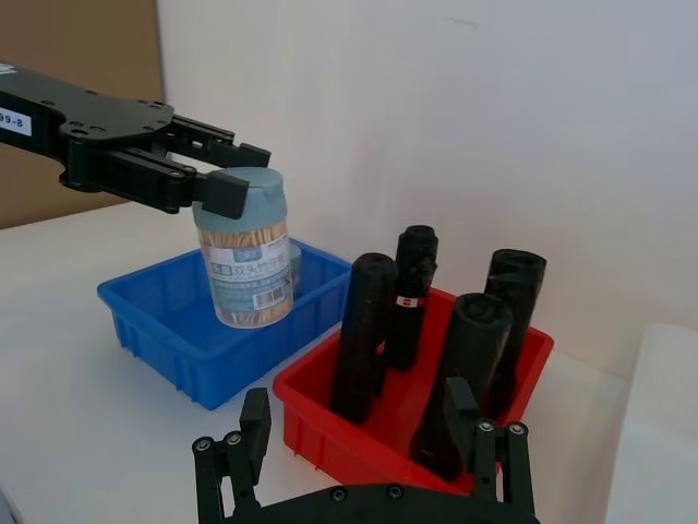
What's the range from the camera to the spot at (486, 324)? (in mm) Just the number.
283
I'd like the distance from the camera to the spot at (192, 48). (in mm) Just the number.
748
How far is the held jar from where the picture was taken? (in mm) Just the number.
224
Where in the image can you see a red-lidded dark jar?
no red-lidded dark jar visible
